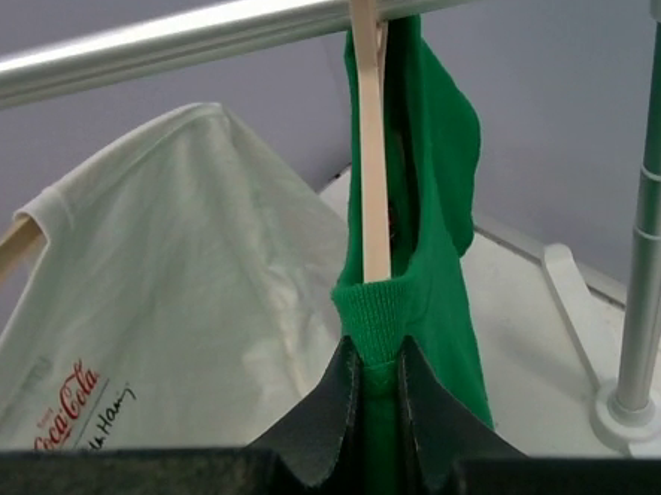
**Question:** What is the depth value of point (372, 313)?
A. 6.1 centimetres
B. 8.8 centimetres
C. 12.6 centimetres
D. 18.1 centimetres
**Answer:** C.

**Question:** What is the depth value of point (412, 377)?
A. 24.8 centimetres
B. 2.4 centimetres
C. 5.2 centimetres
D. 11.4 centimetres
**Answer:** D.

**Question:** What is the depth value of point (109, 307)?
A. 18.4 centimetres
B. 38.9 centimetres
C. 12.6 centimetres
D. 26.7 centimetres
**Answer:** B.

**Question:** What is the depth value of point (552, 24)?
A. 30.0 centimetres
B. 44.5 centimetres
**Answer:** B.

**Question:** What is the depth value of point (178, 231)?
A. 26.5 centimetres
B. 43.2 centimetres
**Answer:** B.

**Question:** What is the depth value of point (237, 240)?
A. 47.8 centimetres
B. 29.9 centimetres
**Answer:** A.

